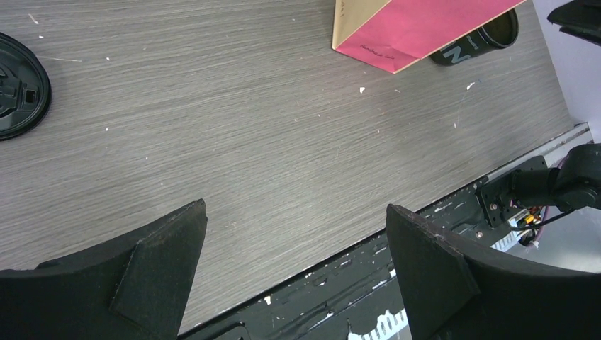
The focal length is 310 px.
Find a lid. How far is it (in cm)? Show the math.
Pixel: (25, 95)
Edges: (25, 47), (25, 132)
Apparent size = 132 - 47 = 85 px
Real size: about 7.3 cm
Distance = focal length * real size / apparent size = 310 * 7.3 / 85 = 26.6 cm
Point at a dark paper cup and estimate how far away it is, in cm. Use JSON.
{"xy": [493, 37], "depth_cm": 42.9}
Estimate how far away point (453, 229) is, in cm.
47.1
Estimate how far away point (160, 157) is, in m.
0.316
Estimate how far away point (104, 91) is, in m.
0.302
